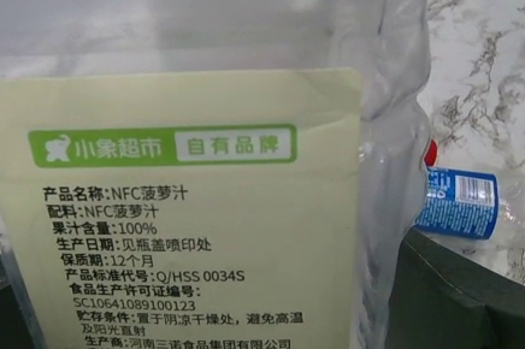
**Question:** Can you tell whether the blue label seen at (462,199) is broader than 27mm? Reply YES or NO.
**Answer:** YES

